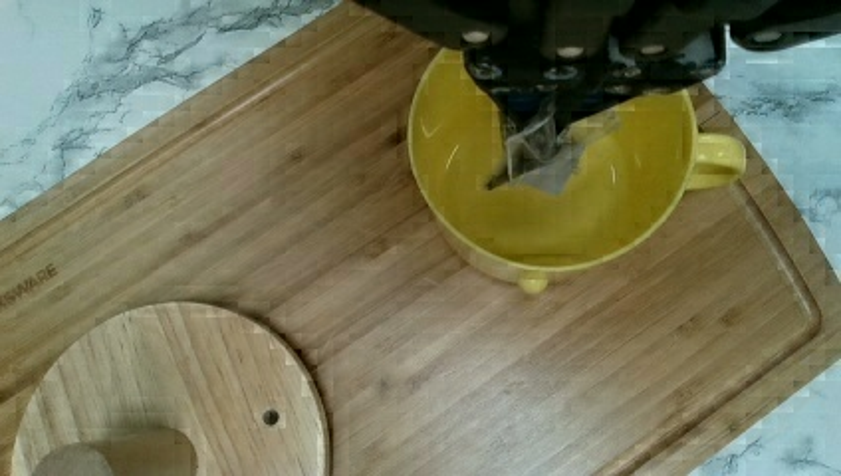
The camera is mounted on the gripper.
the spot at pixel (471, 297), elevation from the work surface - 1.9 cm
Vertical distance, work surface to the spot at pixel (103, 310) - 2.1 cm
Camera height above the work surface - 32.0 cm
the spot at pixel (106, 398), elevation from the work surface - 4.5 cm
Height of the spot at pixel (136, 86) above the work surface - 0.0 cm
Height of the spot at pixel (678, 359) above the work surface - 1.7 cm
